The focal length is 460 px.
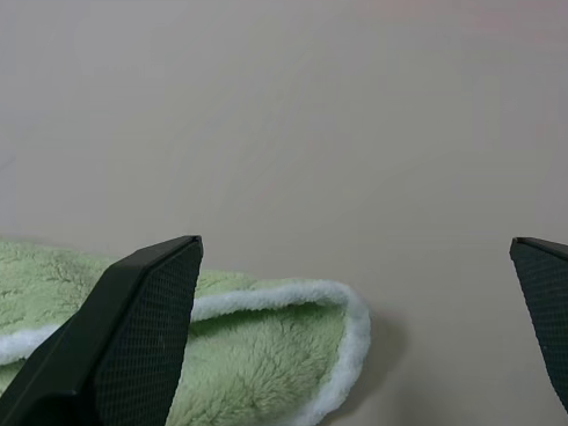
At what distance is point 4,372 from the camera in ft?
0.496

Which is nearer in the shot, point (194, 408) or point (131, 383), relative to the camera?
point (131, 383)

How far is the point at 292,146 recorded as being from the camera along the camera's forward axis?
0.833 feet

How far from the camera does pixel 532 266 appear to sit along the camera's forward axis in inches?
3.61

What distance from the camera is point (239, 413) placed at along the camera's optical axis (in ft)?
0.450

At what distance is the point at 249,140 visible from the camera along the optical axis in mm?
257

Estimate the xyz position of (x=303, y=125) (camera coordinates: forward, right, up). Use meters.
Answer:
(0.267, 0.011, 0.051)

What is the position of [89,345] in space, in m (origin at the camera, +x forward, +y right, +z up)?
(0.062, -0.026, -0.017)

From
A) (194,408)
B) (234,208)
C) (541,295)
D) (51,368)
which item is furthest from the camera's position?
(234,208)

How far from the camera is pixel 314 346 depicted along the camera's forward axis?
0.153 meters

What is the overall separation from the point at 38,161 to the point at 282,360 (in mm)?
180

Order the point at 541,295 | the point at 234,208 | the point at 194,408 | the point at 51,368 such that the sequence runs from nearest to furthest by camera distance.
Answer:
1. the point at 51,368
2. the point at 541,295
3. the point at 194,408
4. the point at 234,208

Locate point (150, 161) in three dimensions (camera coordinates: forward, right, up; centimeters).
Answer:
(24.6, -7.1, 2.7)

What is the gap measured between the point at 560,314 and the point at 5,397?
0.089m

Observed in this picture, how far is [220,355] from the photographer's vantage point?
0.473 feet

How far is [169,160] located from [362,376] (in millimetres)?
149

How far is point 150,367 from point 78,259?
0.126 meters

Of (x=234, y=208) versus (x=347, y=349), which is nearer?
(x=347, y=349)

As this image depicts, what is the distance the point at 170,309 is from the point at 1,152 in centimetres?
22.0

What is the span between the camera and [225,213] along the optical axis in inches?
8.61

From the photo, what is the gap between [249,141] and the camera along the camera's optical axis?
25.6cm

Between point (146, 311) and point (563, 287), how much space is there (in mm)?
73

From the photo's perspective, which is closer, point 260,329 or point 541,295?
point 541,295
